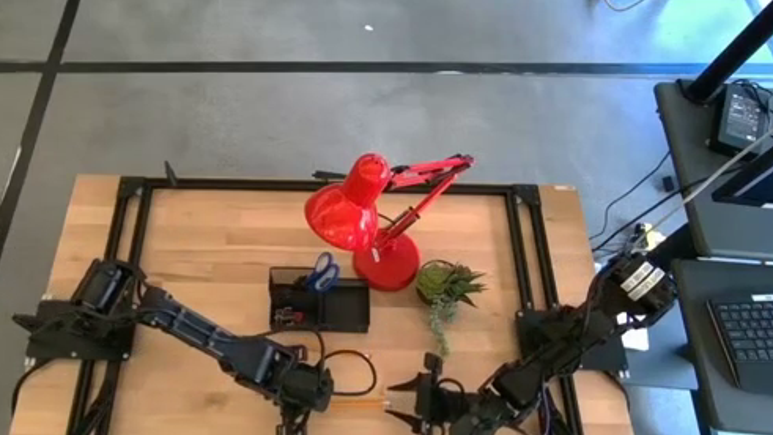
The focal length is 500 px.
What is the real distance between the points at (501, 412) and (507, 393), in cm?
3.3
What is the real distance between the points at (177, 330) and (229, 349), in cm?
8.9
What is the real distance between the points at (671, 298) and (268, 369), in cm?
57.2
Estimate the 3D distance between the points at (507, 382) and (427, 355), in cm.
15.1
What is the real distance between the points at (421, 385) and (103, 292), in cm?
55.7
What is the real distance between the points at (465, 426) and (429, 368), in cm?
14.4
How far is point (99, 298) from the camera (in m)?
0.682
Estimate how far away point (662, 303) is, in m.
0.665
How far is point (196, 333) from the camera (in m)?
0.718
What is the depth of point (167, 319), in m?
0.691
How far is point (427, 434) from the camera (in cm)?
88.7
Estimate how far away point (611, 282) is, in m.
0.696
